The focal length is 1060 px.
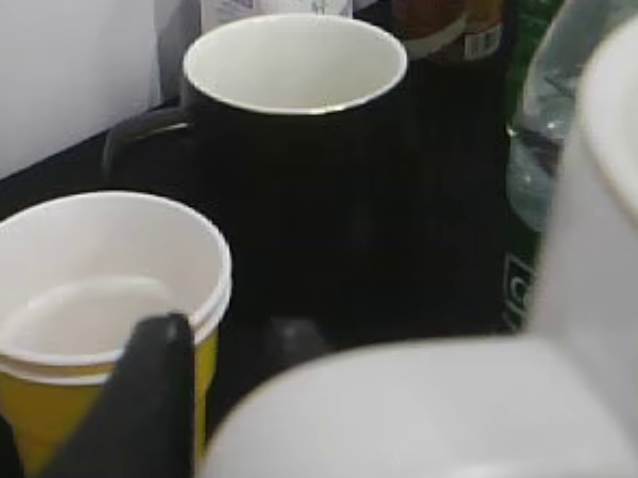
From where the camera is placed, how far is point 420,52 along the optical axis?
0.50 meters

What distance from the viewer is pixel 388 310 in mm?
360

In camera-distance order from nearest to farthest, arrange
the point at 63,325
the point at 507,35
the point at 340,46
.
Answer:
1. the point at 63,325
2. the point at 340,46
3. the point at 507,35

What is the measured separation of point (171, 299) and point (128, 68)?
0.703 ft

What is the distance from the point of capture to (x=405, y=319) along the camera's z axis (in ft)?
1.17

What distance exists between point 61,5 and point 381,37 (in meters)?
0.15

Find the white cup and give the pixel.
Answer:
[418,459]

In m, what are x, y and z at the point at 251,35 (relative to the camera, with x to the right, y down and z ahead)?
(-0.023, -0.071, 0.369)

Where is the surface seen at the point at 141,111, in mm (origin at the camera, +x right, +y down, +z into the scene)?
(-81, -58, 479)

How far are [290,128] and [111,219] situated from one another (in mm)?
65

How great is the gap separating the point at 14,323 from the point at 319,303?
0.11 metres

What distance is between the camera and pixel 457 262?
1.257 ft

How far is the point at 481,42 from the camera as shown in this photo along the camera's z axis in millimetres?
500

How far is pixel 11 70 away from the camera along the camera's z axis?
41.9 centimetres

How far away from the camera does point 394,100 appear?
0.33 metres

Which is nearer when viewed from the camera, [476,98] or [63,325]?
[63,325]

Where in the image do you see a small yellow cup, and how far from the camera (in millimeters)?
[89, 321], 275 millimeters

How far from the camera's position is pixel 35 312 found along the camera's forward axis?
274mm
